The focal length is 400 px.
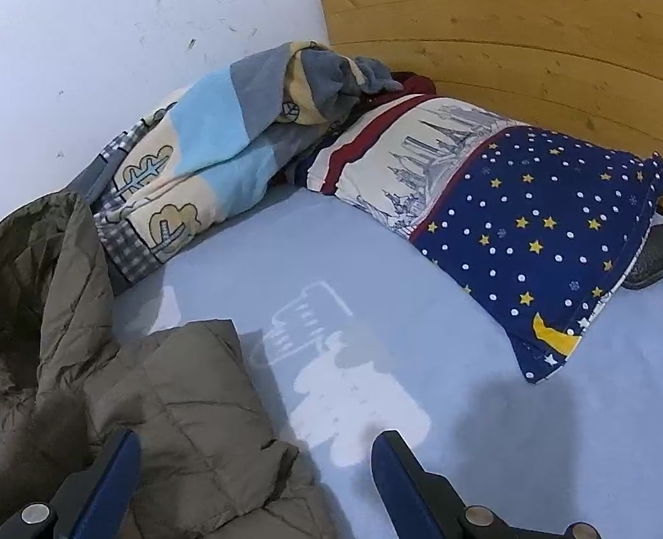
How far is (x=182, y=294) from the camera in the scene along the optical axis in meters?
0.523

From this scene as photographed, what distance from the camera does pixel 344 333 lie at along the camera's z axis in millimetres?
393

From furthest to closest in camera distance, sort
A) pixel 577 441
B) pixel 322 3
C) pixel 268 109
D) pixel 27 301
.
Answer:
pixel 322 3, pixel 268 109, pixel 27 301, pixel 577 441

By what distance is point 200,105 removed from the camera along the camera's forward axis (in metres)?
0.598

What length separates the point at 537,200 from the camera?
15.66 inches

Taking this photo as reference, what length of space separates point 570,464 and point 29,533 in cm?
32.7

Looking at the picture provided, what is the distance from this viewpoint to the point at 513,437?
269mm

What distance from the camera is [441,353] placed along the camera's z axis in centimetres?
35.5

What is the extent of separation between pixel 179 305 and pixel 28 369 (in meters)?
0.230

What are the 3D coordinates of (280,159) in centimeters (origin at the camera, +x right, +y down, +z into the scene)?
(-8.0, -18.5, 64.2)

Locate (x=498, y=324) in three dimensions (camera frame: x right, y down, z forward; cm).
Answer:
(17.2, 5.0, 37.5)

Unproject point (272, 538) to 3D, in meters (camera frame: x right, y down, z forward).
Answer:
(-0.031, 0.167, 0.204)

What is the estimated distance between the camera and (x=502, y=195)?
43.0 cm

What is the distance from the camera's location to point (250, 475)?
0.240m

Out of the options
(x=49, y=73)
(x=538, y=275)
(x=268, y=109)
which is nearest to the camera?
(x=538, y=275)

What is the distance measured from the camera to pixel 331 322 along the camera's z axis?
16.17 inches

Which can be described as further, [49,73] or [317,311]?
[49,73]

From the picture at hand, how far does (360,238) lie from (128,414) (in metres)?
0.373

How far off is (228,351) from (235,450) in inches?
3.67

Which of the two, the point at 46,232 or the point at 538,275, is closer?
the point at 538,275

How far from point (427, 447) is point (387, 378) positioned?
78mm

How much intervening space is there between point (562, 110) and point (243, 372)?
2.179ft

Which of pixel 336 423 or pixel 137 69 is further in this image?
pixel 137 69
